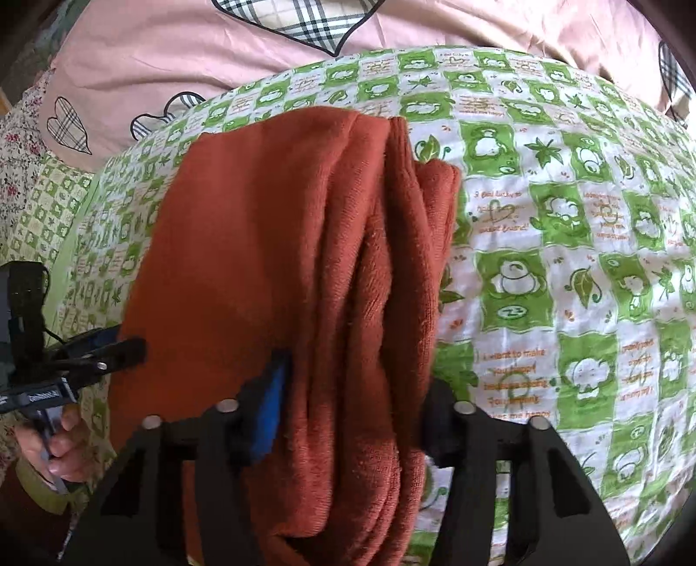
- which one is more distant the spot at (560, 239) or the spot at (151, 307)
- the spot at (151, 307)
- Compute the depth of the spot at (354, 456) in camera coordinates. Answer in centimetres.
- 9 cm
- I want to know how far the spot at (371, 409) is from the spot at (550, 274). Answer in centimetres.
- 11 cm
- Find the depth of the spot at (550, 274). Answer in centimetres.
- 11 cm
- Camera distance of the spot at (540, 382) in centimetres?
- 9 cm
